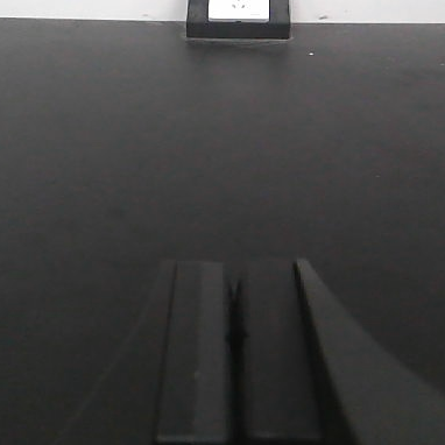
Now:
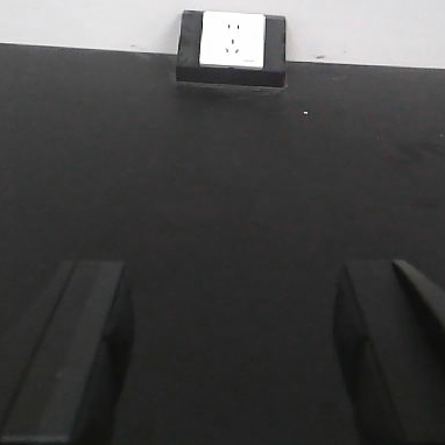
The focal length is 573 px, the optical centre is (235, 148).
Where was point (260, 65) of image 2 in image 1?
[266, 18]
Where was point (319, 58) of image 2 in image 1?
[322, 19]
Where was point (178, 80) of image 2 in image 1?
[189, 37]
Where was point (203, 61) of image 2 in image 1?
[211, 16]
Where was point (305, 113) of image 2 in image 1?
[312, 54]
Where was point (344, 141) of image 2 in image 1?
[350, 71]
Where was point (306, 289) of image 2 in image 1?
[320, 163]
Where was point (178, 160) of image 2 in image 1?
[192, 87]
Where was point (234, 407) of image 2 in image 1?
[255, 237]
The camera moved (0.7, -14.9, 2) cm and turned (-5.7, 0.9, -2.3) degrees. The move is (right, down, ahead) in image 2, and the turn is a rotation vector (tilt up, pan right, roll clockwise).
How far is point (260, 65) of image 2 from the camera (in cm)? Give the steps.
In image 1: (266, 18)
Lens distortion: small
Without the rotation = (266, 18) rotated by (5.7, -0.9, 2.3) degrees = (264, -42)
Shift in y = -42 - 65 = -107 px
Pixels from centre = -42 - 148 = -190 px
Depth = (focal length * move down - pixels from centre * move ahead) / shift = (573 * (-14.9) - (-190) * 2) / (-107) = (-8537.7 - (-380)) / (-107) = -8157.7 / (-107) = 76.2 cm
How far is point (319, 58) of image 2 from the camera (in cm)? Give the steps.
In image 1: (322, 19)
Lens distortion: small
Without the rotation = (322, 19) rotated by (5.7, -0.9, 2.3) degrees = (321, -39)
Shift in y = -39 - 58 = -97 px
Pixels from centre = -39 - 148 = -187 px
Depth = (focal length * move down - pixels from centre * move ahead) / shift = (573 * (-14.9) - (-187) * 2) / (-97) = (-8537.7 - (-374)) / (-97) = -8163.7 / (-97) = 84.2 cm
